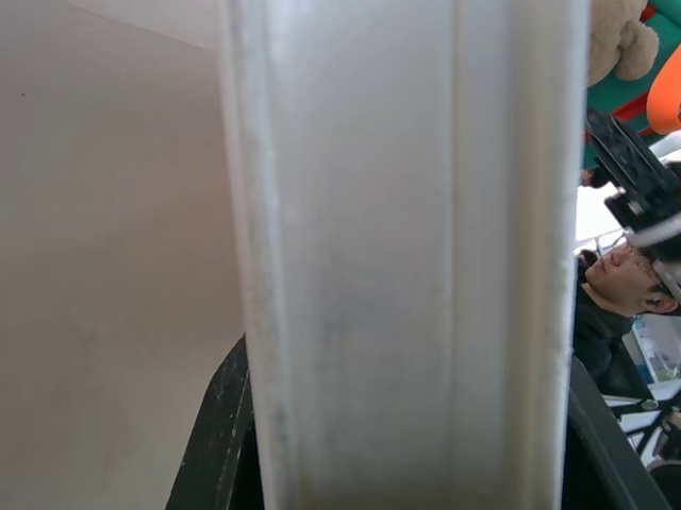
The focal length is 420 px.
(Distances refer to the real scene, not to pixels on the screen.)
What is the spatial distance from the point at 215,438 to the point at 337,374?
0.075ft

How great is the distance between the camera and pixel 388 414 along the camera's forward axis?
0.190ft

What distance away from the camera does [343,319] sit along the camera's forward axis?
0.185ft

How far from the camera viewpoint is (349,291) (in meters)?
0.06

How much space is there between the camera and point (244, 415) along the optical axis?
0.216 feet

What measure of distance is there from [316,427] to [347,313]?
0.66 inches

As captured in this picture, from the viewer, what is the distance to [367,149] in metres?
0.06

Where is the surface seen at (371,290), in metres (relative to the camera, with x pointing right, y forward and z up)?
(0.004, 0.056, -0.005)

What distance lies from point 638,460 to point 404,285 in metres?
0.04

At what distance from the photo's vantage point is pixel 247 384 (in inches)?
2.78

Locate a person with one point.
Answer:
[611,308]

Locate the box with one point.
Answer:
[404, 256]

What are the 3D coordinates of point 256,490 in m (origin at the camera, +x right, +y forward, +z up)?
(-0.013, 0.063, -0.036)

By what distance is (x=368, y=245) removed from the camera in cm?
5.6

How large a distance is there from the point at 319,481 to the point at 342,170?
4.5cm

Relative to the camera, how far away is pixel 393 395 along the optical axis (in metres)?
0.06
